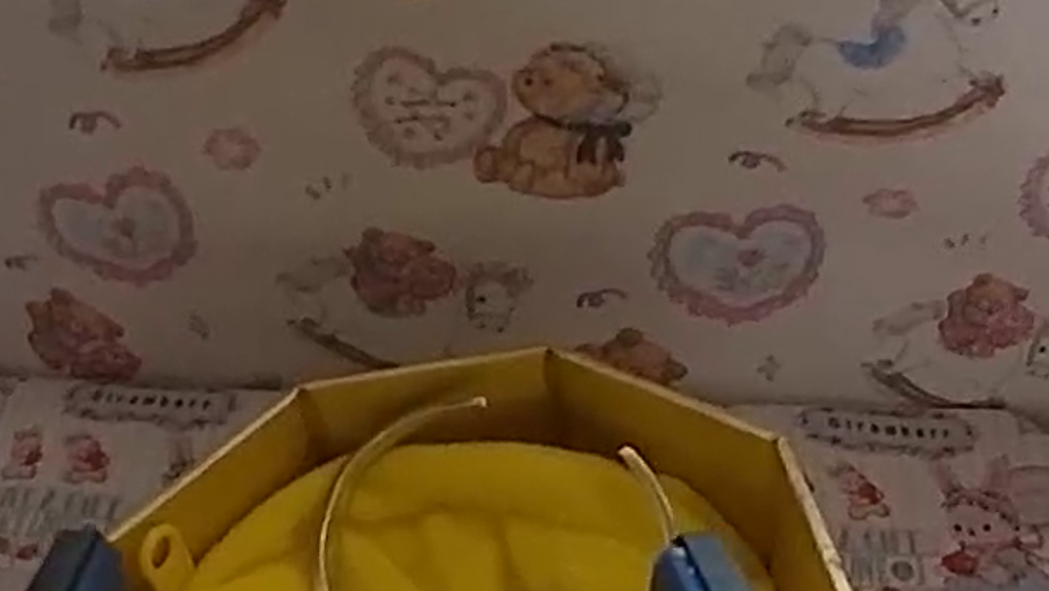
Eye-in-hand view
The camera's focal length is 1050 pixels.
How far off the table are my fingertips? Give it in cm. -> 6.6cm
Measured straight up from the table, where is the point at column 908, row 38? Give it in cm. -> 9.8cm
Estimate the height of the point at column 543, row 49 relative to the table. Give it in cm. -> 9.1cm
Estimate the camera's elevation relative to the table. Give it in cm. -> 17.6cm
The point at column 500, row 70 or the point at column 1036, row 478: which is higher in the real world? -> the point at column 500, row 70
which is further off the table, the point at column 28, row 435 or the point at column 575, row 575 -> the point at column 575, row 575
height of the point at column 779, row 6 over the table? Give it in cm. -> 10.2cm
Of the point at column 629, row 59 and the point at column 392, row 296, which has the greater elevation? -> the point at column 629, row 59
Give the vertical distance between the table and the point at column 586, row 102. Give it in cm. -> 7.9cm
